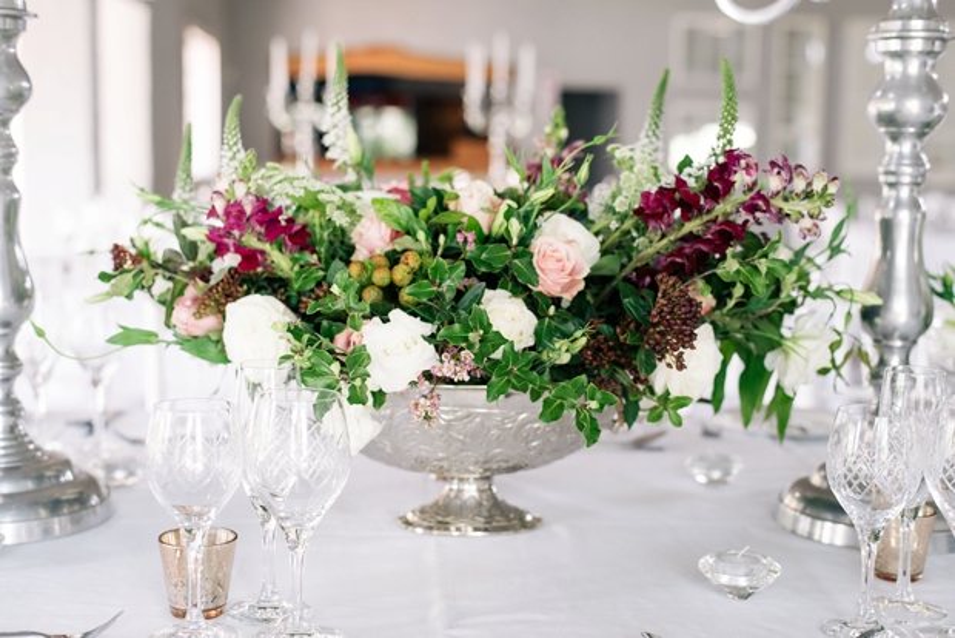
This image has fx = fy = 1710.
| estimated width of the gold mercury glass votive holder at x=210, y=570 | 6 centimeters |
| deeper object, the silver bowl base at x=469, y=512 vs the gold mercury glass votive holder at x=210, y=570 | The silver bowl base |
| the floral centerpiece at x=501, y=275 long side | 69 centimeters |
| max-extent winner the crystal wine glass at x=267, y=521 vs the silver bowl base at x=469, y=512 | The crystal wine glass |
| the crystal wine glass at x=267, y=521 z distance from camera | 142 centimeters |
